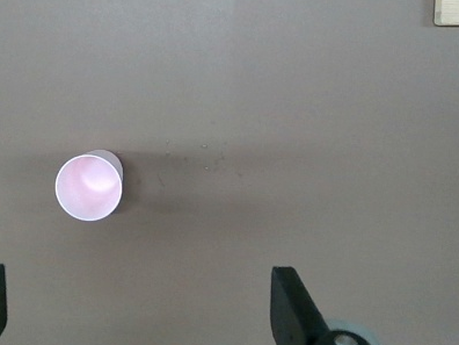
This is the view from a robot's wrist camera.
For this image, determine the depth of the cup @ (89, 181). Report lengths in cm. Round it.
58 cm

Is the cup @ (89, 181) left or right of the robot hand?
Left

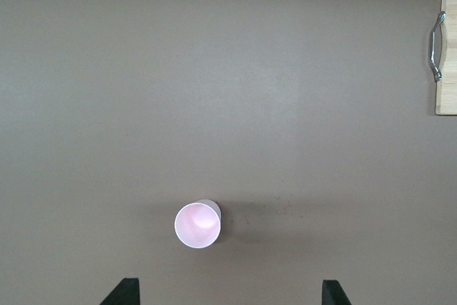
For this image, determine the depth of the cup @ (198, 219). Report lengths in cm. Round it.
58 cm

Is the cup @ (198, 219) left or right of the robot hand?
Left

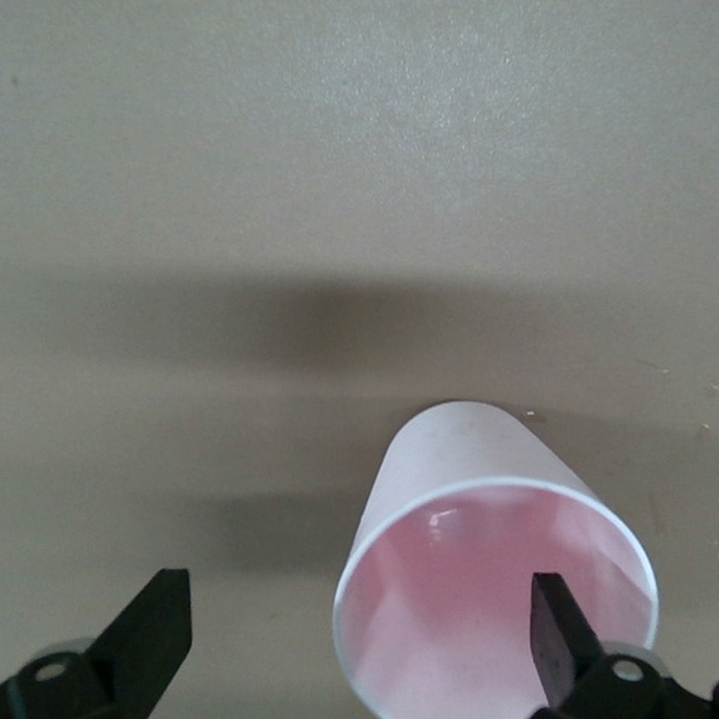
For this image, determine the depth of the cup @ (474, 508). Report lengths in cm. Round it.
22 cm

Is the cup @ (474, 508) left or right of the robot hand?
Right

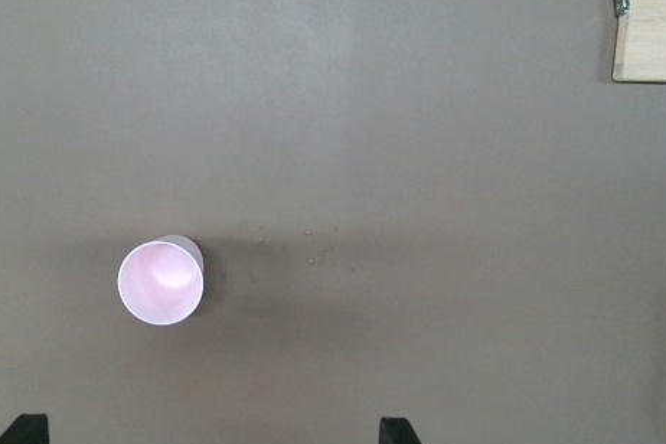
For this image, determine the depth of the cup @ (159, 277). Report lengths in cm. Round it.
57 cm

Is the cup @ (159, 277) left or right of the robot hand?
Left

